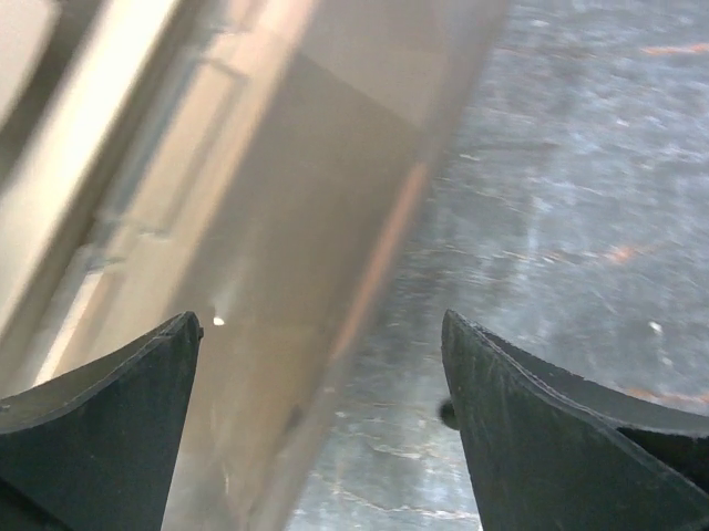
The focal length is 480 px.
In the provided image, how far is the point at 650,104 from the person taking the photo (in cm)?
38.2

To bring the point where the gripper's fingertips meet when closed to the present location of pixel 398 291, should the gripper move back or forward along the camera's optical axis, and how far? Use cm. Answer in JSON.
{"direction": "forward", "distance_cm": 22.0}

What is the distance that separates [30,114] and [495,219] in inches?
12.09

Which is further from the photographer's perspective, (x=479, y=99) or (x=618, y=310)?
(x=479, y=99)

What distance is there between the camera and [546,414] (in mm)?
80

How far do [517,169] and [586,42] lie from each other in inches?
4.82

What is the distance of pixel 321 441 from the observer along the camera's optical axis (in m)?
0.352

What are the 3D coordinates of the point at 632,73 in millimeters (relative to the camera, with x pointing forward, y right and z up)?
(388, 217, 151)

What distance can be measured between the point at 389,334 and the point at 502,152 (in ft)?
0.554

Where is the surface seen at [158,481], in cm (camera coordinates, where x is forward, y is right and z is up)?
(10.9, -4.6, -5.1)

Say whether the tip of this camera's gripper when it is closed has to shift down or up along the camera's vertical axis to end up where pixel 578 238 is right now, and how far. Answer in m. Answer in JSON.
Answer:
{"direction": "up", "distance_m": 0.038}

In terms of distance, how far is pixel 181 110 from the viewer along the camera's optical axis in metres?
0.203

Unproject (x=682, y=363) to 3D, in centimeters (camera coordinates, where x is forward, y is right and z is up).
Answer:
(34.4, 22.7, -6.8)

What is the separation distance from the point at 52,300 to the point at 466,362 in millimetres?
179

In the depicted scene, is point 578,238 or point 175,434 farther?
point 578,238

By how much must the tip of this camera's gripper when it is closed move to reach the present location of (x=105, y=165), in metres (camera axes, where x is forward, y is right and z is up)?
(0.057, -0.100, 0.062)

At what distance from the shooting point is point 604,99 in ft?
1.267

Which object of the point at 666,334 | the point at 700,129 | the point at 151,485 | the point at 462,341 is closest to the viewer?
the point at 151,485

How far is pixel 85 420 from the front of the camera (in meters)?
0.076

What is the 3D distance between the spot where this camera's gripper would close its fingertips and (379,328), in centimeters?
22.0

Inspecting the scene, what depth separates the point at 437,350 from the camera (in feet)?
1.177

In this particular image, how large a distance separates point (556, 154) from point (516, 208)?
54mm

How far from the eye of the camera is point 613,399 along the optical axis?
8.3 centimetres

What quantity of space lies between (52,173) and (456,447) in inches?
11.94

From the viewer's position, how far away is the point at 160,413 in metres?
0.110

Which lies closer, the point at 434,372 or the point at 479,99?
the point at 434,372

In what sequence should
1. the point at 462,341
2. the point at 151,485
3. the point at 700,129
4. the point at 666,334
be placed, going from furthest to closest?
the point at 700,129, the point at 666,334, the point at 462,341, the point at 151,485
